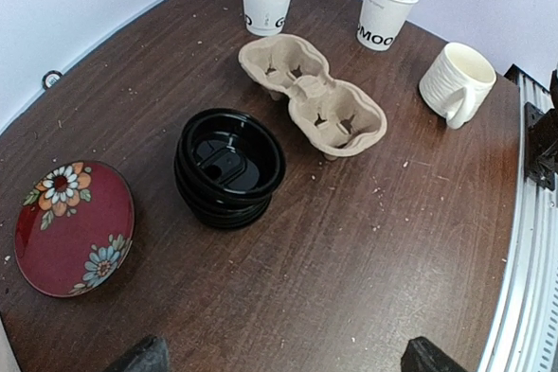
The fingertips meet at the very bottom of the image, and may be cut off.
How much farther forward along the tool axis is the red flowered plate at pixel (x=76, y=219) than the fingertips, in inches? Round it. 8in
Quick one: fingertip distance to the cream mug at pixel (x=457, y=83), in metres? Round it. 0.42m
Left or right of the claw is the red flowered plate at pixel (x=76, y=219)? left
